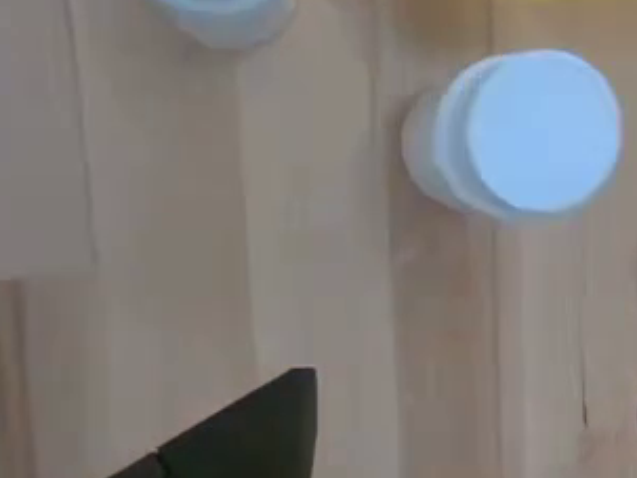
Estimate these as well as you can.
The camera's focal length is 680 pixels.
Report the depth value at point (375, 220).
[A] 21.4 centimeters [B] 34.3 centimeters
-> [A]
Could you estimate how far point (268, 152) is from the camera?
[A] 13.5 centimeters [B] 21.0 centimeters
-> [B]
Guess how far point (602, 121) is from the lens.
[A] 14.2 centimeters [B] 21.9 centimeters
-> [A]
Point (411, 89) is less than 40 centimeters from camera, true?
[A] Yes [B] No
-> [A]
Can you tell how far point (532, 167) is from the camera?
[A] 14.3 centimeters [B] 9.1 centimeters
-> [A]
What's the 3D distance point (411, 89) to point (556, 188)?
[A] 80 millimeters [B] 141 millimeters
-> [A]
